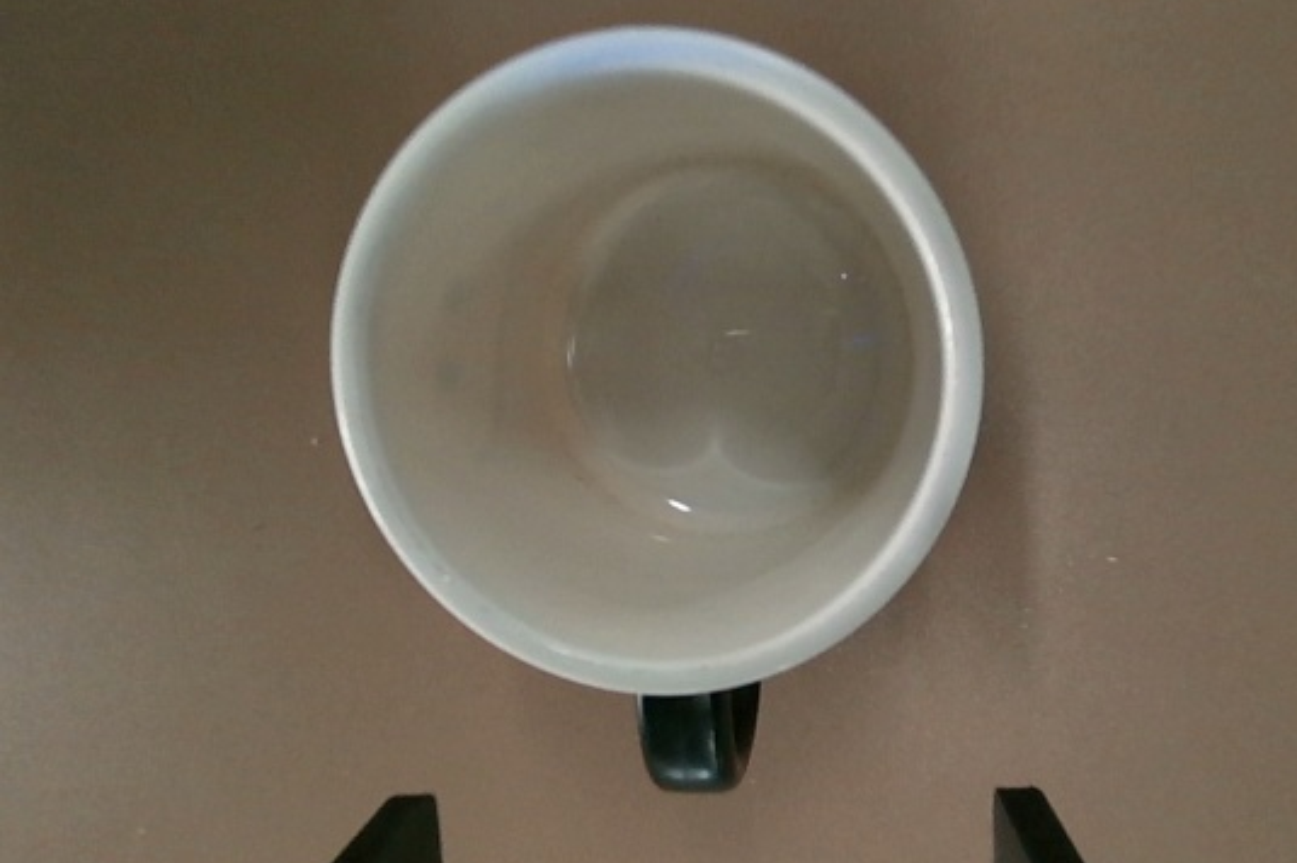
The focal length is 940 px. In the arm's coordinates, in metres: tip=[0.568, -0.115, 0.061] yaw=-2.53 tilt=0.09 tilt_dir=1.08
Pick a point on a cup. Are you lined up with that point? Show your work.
Cup: at (660, 323)
Spot straight below the gripper: (719, 803)
Offset right in the picture ≈ -0.022 m
Offset up in the picture ≈ 0.082 m
Picture right, in the arm's axes = (cos(yaw), sin(yaw)) = (cos(-2.53), sin(-2.53)) = (-0.819, -0.574)
Picture up, in the arm's axes = (-sin(yaw), cos(yaw)) = (0.574, -0.819)
Move = offset right × picture right + offset up × picture up = -0.022 × (-0.819, -0.574) + 0.082 × (0.574, -0.819) = (0.065, -0.055) m
Target = tip + move = (0.568, -0.115) + (0.065, -0.055) = (0.633, -0.170) m
Distance to move = √(0.065² + (-0.055)²) = 0.085 m
Lined up (within 0.02 m)? 0.085 ≥ 0.02, so no
